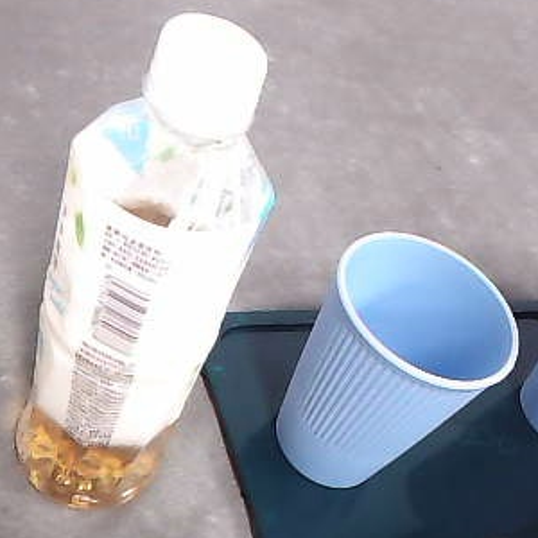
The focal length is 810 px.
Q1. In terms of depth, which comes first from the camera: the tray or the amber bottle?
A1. The amber bottle.

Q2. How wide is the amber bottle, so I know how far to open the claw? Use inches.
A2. 2.3 inches.

